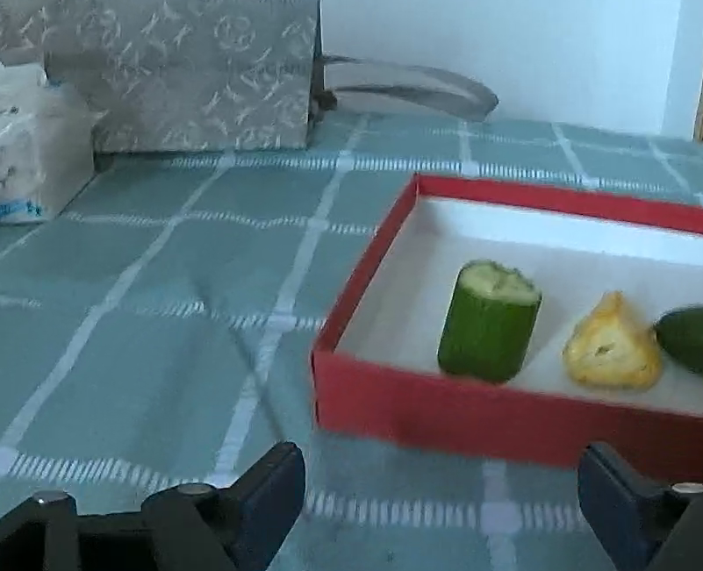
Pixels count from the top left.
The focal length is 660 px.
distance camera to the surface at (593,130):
23.5 in
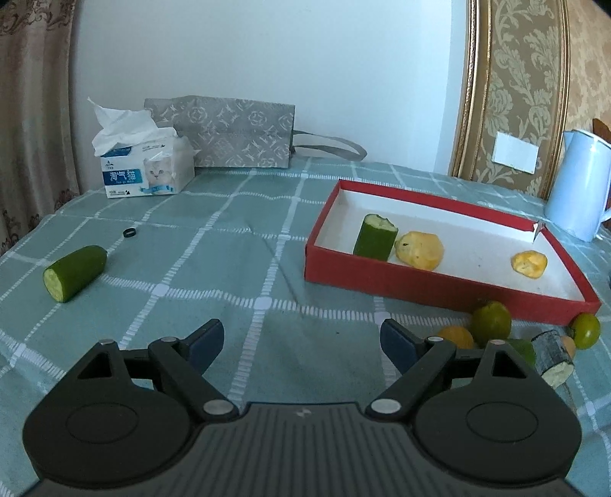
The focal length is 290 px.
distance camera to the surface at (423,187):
19.7 in
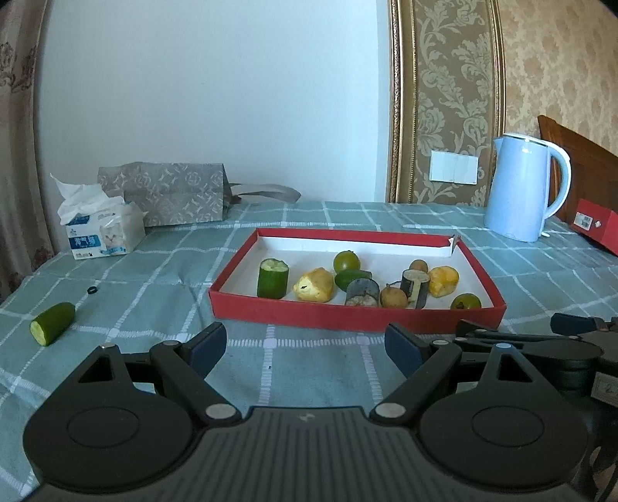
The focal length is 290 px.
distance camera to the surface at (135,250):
17.8 in
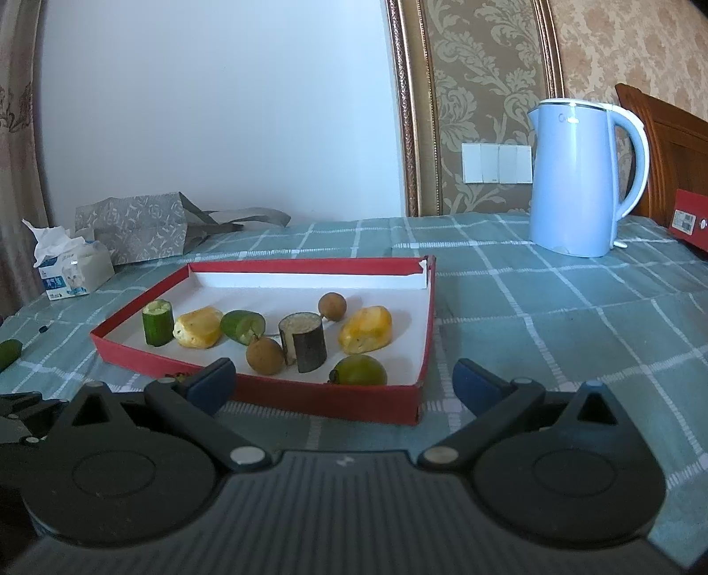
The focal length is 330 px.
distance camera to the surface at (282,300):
14.2 in
